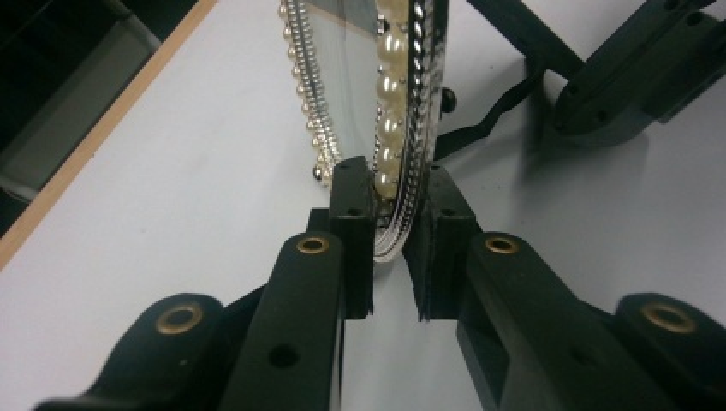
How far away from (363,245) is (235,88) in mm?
239

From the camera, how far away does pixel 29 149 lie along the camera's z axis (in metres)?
1.308

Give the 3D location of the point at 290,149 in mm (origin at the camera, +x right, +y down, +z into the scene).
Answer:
(-42, -33, 216)

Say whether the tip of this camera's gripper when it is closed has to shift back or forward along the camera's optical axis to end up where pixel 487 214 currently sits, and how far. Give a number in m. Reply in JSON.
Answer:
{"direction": "forward", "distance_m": 0.040}

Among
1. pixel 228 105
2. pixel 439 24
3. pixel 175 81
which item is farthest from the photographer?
pixel 175 81

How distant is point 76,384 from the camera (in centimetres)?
18.8

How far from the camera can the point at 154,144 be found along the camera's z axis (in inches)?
11.19

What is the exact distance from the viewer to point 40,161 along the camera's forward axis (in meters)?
1.321

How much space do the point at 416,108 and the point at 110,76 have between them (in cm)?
190.9

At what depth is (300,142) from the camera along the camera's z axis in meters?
0.217

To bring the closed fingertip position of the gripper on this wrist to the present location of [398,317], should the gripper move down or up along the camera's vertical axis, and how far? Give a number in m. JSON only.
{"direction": "down", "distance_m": 0.047}

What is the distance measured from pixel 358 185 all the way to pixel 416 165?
0.063 ft

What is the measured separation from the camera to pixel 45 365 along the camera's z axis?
20.4 centimetres

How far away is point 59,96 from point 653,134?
185.6 centimetres

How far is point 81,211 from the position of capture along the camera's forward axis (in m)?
0.276

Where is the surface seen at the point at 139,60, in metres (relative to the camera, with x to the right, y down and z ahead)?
(-0.985, -0.639, 1.624)

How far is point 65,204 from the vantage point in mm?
292

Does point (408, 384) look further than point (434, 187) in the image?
Yes

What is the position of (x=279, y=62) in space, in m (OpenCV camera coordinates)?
(-0.062, -0.106, 0.275)

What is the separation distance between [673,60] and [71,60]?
1.994 metres

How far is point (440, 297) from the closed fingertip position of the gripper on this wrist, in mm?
36

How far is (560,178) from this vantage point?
14.3 cm

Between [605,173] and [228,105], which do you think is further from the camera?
[228,105]

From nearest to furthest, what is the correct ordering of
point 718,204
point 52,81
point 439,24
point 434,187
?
point 439,24
point 434,187
point 718,204
point 52,81

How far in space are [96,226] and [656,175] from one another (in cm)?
31.6

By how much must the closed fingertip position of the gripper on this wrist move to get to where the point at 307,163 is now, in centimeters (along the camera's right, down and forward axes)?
(-3.5, -1.9, 9.7)

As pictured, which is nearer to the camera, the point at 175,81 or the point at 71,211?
the point at 71,211
